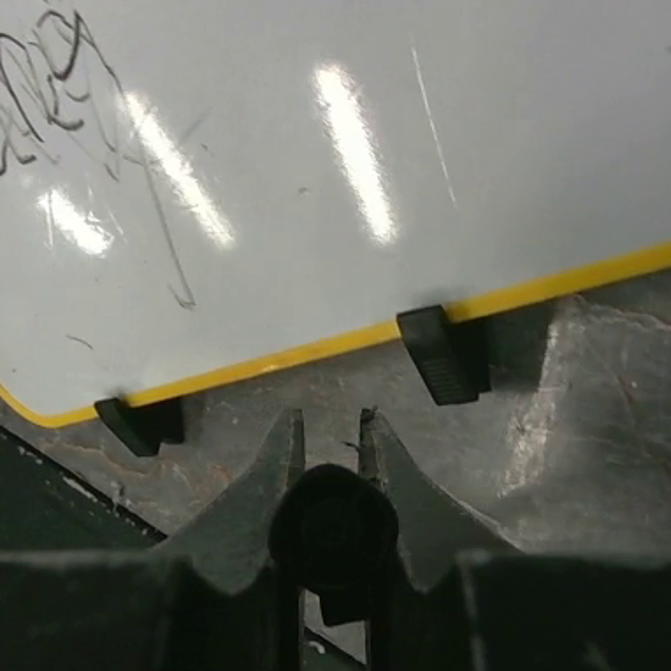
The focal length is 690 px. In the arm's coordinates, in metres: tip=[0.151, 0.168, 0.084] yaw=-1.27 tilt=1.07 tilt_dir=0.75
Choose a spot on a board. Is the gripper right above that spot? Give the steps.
Board: pixel (165, 158)
Where the gripper would land: (497, 409)
Offset right in the picture ≈ -0.070 m
Offset up in the picture ≈ 0.076 m
Picture right, in the arm's axes = (cos(yaw), sin(yaw)) = (cos(-1.27), sin(-1.27)) = (0.296, -0.955)
Picture up, in the arm's axes = (-sin(yaw), cos(yaw)) = (0.955, 0.296)
Move = offset right × picture right + offset up × picture up = -0.070 × (0.296, -0.955) + 0.076 × (0.955, 0.296) = (0.052, 0.089) m
Goal = tip + move = (0.151, 0.168) + (0.052, 0.089) = (0.203, 0.257) m
Length of the move = √(0.052² + 0.089²) = 0.103 m
Lined up (within 0.02 m)? 0.103 ≥ 0.02, so no
